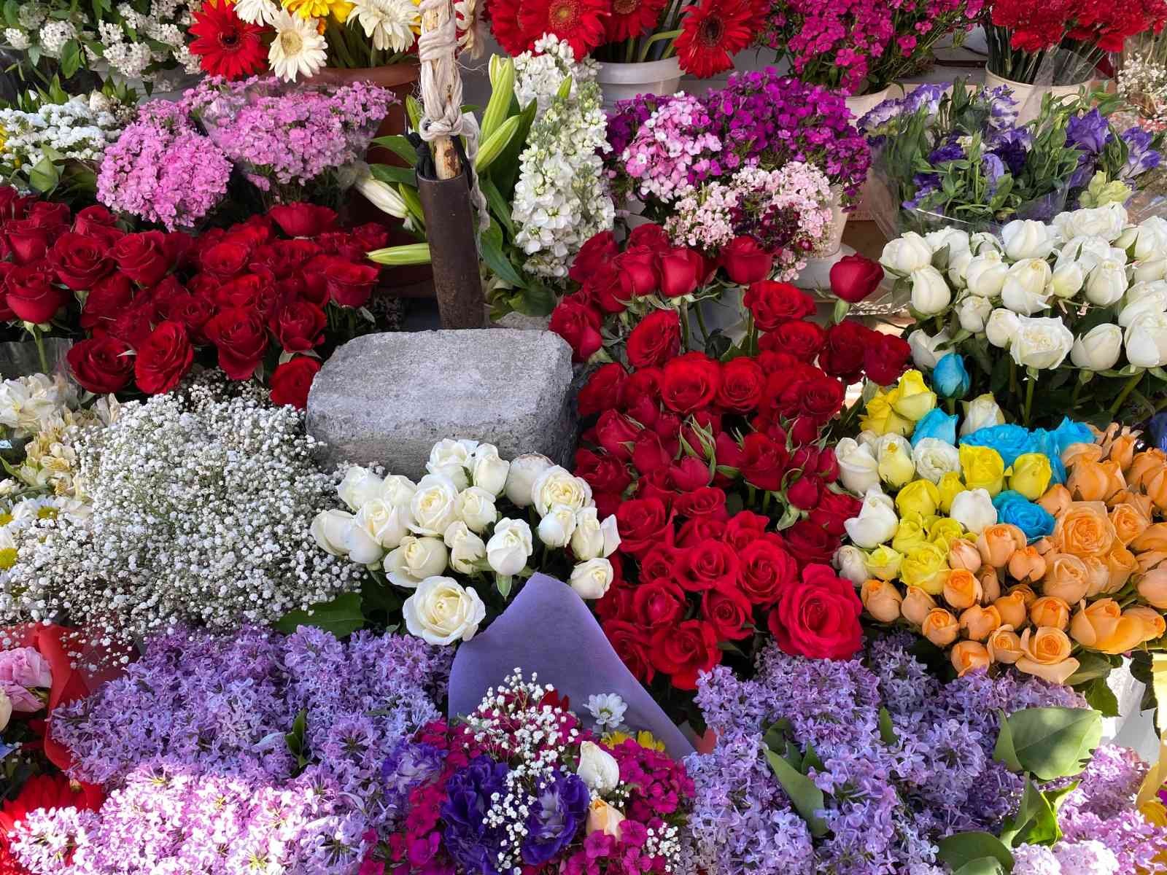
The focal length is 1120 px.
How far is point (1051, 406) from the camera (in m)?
1.015
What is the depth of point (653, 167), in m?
1.143
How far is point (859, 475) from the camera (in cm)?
90.4
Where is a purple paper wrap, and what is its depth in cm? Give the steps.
Position in the image: (557, 660)
Edge pixels: (480, 633), (692, 747)
Size in the image = sqrt((692 - 480)^2 + (747 - 633)^2) = 241 px
Actual size ≈ 17.4 cm
Distance from the camera = focal length * actual size / size in the image = 1120 * 17.4 / 241 = 80.9 cm
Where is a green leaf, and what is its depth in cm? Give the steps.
Position in the image: (327, 616)
Edge pixels: (276, 624), (359, 612)
Size in the image = sqrt((359 - 276)^2 + (624 - 612)^2) = 84 px
Actual size ≈ 6.9 cm
Distance from the camera = focal length * actual size / size in the image = 1120 * 6.9 / 84 = 92.0 cm
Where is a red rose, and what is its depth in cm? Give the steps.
Position in the image: (818, 616)
Edge pixels: (814, 658), (823, 565)
Size in the image = sqrt((823 - 814)^2 + (658 - 565)^2) = 93 px
Actual size ≈ 6.7 cm
Distance from the camera = focal length * actual size / size in the image = 1120 * 6.7 / 93 = 80.7 cm
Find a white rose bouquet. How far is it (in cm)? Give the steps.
Position in the image: (468, 536)
Edge pixels: (316, 540), (615, 529)
Size in the image = sqrt((615 - 316)^2 + (540 - 529)^2) = 299 px
Actual size ≈ 22.3 cm
Distance from the camera = focal length * actual size / size in the image = 1120 * 22.3 / 299 = 83.5 cm
